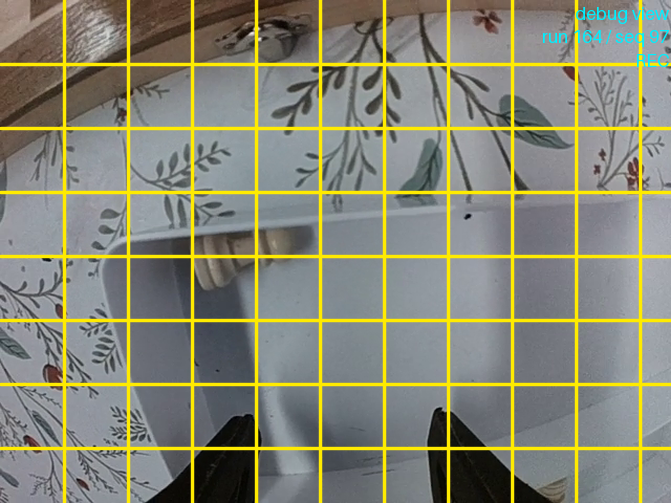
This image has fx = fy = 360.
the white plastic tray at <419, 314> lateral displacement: 1.0 in right
